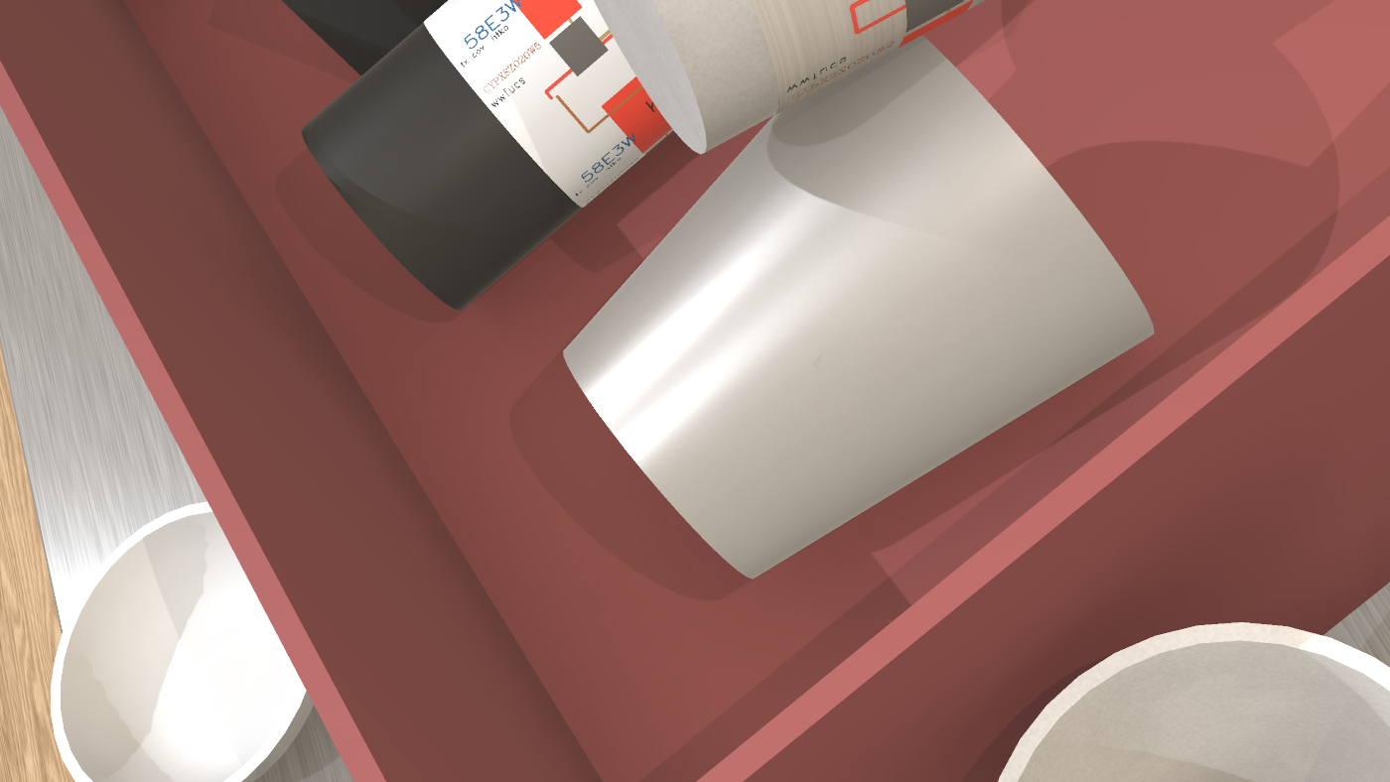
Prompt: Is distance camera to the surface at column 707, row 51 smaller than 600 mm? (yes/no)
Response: Yes.

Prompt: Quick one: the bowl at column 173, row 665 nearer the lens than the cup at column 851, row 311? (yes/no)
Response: No.

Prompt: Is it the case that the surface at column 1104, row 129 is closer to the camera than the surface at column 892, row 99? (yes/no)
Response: No.

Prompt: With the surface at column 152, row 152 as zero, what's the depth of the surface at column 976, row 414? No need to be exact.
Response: Around -116 mm.

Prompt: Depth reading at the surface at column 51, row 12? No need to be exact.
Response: Around 525 mm.

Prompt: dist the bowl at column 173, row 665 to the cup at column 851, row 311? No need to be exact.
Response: Around 226 mm.

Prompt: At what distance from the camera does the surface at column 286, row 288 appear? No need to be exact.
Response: Around 530 mm.

